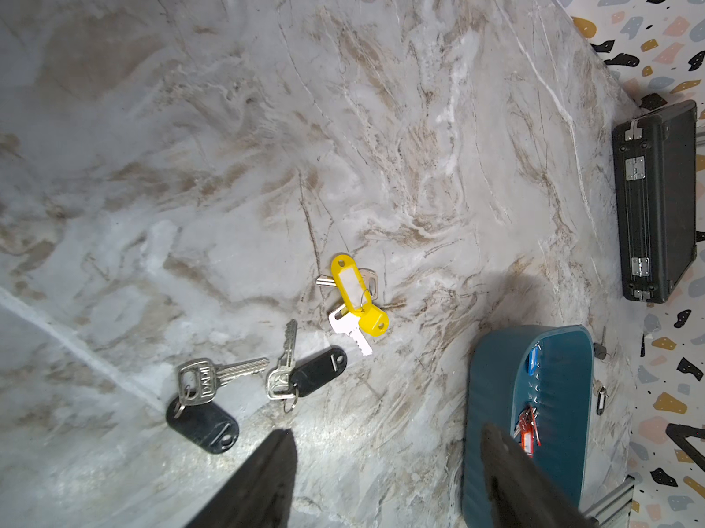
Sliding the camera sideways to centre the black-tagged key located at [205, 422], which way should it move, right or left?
left
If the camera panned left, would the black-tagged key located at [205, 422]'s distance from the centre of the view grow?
no
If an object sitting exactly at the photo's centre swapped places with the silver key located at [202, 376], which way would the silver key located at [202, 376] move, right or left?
right
